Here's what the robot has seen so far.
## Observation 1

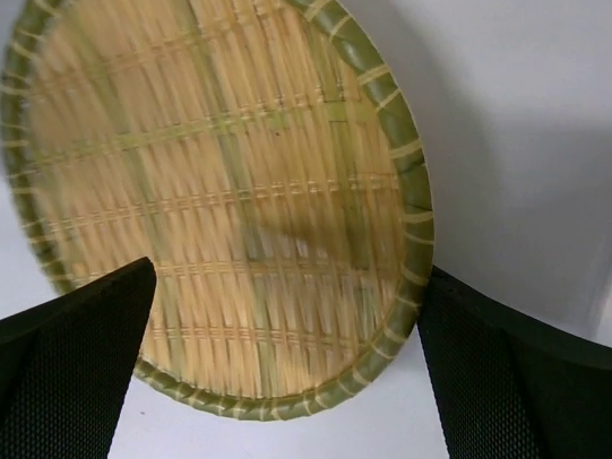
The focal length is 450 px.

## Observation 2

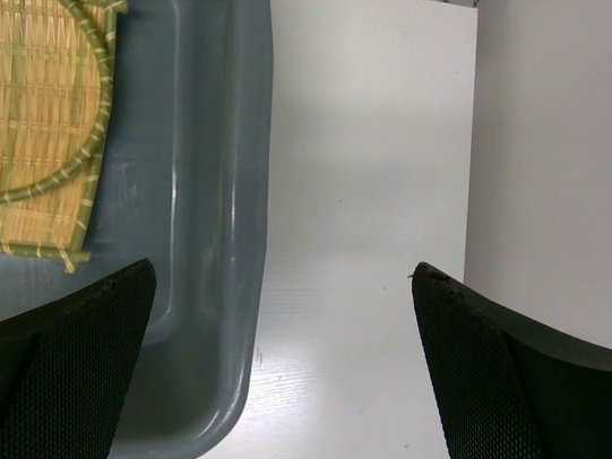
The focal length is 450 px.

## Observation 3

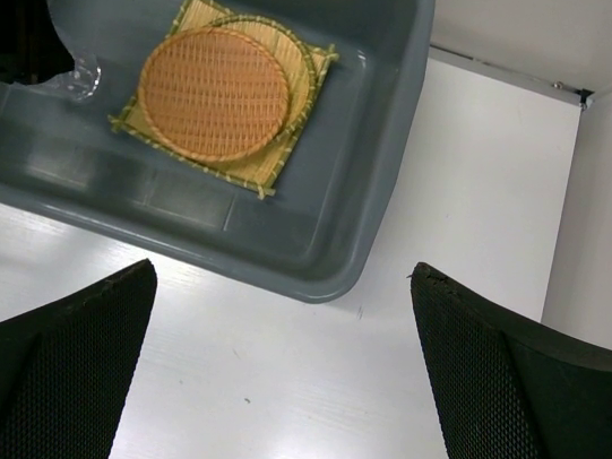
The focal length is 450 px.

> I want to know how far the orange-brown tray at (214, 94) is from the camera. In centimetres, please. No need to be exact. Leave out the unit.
54
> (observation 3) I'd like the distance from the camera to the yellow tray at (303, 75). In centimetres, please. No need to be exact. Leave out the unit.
56
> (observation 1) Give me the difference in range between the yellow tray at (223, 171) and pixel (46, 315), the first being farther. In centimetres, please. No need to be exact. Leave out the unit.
6
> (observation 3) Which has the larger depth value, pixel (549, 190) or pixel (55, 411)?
pixel (549, 190)
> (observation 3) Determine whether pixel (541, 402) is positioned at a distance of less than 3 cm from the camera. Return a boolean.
False
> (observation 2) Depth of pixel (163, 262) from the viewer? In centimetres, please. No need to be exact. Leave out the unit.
39
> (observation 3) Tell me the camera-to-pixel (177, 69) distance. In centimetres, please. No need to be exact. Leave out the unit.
53
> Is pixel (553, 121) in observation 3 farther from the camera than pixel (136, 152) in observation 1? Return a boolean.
True
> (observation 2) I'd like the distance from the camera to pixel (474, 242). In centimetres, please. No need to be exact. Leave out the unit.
50
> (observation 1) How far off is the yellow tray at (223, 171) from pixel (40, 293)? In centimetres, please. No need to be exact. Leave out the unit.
16
